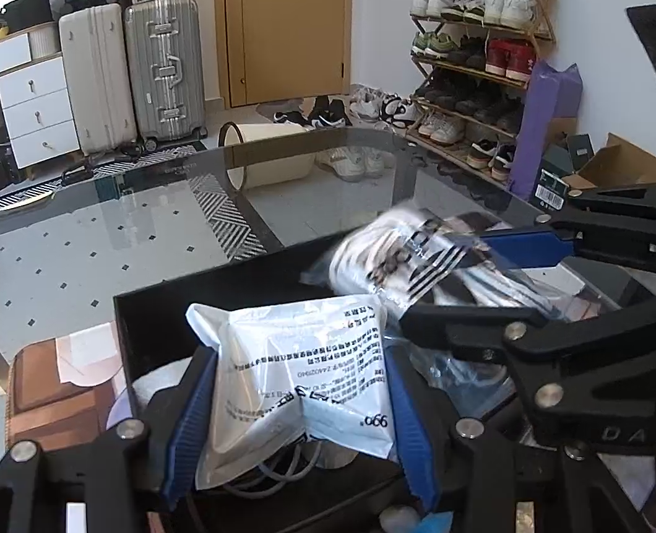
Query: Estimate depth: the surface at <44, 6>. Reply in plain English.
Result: Close to 103.7 centimeters.
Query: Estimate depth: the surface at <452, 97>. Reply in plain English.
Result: Close to 157.4 centimeters.
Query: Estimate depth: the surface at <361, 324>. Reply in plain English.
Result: Close to 13.5 centimeters.
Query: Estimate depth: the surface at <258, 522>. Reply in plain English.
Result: Close to 13.9 centimeters.
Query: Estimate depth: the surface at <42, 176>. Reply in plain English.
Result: Close to 144.3 centimeters.
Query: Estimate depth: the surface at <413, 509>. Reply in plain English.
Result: Close to 12.4 centimeters.
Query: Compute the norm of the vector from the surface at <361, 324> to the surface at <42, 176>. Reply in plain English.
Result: Around 197.5 centimeters, point to point.
